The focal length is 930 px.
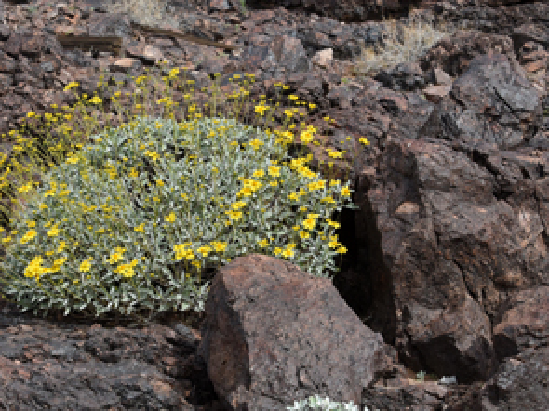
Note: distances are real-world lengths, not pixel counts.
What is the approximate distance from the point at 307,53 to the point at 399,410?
4386 mm

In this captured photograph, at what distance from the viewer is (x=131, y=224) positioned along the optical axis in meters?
4.29

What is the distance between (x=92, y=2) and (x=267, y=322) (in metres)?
5.42

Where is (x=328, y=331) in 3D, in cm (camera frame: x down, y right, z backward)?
(49, 20, -368)

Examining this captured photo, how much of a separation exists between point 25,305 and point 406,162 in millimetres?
1888

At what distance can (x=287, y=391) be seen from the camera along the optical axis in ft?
11.4

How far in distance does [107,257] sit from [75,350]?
1.57ft

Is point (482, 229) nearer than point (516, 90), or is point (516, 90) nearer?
point (482, 229)

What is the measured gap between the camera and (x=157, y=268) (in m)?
4.21

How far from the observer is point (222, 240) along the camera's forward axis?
425 centimetres

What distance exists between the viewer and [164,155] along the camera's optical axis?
4.77 metres

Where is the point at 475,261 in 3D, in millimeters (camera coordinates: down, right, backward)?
(236, 851, -4137)

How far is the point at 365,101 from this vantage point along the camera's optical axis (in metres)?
5.92

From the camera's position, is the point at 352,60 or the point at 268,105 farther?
the point at 352,60

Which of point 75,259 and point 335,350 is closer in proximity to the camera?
point 335,350

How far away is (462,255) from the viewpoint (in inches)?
163

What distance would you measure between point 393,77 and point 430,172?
2797 millimetres

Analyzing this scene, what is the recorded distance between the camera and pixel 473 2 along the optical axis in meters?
8.23

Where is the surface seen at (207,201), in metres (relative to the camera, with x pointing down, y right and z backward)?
(-0.02, -0.32, -4.45)

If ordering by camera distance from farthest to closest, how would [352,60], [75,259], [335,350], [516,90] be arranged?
[352,60] → [516,90] → [75,259] → [335,350]

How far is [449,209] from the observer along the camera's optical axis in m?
4.16

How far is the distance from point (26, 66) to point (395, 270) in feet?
11.9

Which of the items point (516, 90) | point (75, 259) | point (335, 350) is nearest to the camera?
point (335, 350)
